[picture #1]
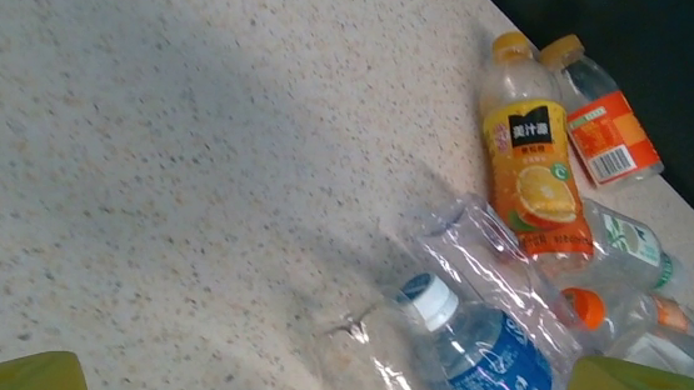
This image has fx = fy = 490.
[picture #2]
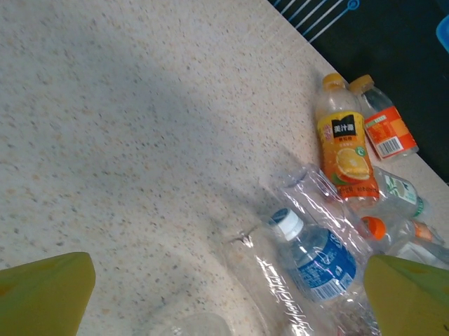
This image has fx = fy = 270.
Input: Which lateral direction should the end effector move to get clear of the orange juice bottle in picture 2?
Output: left
